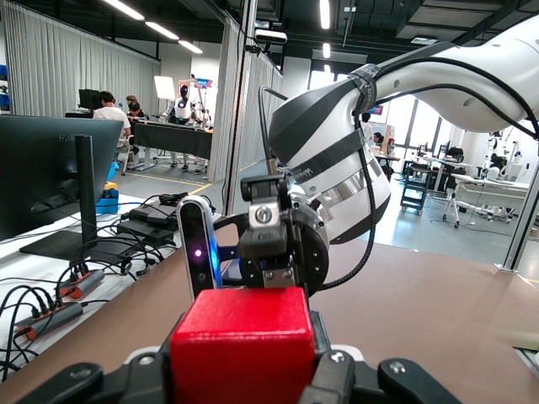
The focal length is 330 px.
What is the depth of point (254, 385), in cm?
11.4
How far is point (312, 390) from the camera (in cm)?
9.0
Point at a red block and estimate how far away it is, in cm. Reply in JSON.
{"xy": [242, 344], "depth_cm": 11.4}
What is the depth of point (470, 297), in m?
1.019
